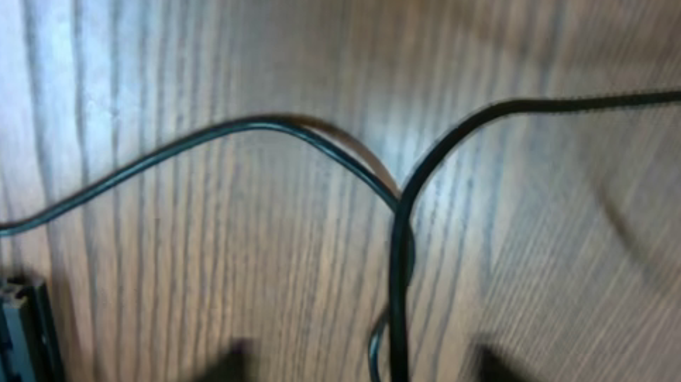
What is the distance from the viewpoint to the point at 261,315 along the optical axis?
8.82 inches

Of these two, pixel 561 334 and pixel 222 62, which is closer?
pixel 222 62

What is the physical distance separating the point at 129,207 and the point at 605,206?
0.206 meters

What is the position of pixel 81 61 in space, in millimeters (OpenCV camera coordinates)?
(-95, -48, 175)

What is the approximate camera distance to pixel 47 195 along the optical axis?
20.0 cm

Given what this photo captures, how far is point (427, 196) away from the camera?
0.635ft

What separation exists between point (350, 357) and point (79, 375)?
14.3 cm

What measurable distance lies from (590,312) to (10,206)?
270mm

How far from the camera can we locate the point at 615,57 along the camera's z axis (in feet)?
0.545

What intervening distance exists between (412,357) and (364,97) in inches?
5.41

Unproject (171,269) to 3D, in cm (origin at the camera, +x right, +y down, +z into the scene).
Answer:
(-7.7, 3.6, 21.5)

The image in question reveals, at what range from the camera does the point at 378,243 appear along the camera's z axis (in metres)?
0.204

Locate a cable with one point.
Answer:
(398, 299)

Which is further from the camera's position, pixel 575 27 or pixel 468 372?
pixel 468 372

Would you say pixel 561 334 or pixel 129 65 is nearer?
pixel 129 65

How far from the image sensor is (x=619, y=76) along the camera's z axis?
0.554 feet

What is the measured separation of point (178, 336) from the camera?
0.761 ft

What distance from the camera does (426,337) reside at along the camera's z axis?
0.746 ft
